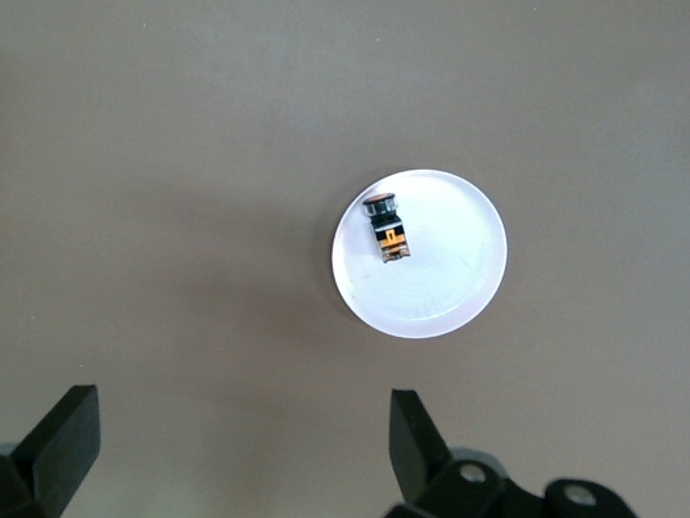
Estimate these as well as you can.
- What's the distance between the gripper's fingertips and the white plate at pixel (425, 294)?
- 42.9 cm
